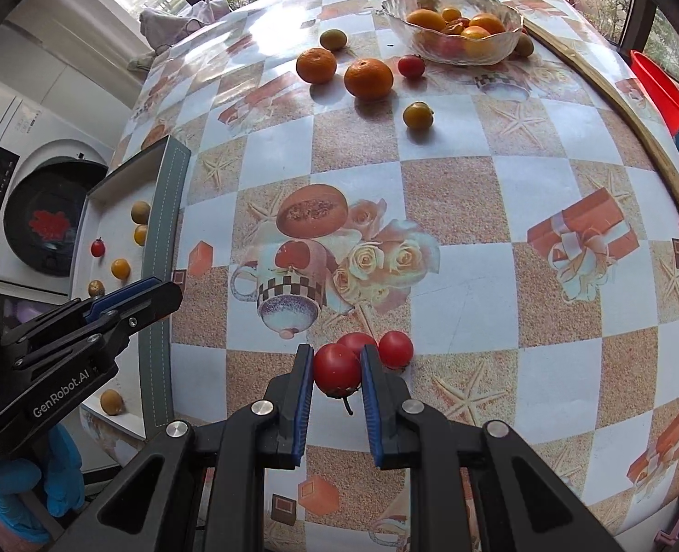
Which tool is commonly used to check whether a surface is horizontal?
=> A spirit level.
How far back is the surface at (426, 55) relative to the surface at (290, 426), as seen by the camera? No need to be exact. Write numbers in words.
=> Eleven centimetres.
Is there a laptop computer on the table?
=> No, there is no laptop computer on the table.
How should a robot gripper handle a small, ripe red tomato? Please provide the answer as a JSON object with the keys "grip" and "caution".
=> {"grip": "Close the jaws gently around the sides of the fruit.", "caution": "Avoid squeezing hard, as the skin may split."}
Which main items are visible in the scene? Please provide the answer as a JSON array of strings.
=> ["red tomatoes", "oranges", "clear bowl of fruit", "shallow box holding small round fruits", "wooden stick", "patterned tablecloth", "black gripper jaws", "blue glove"]
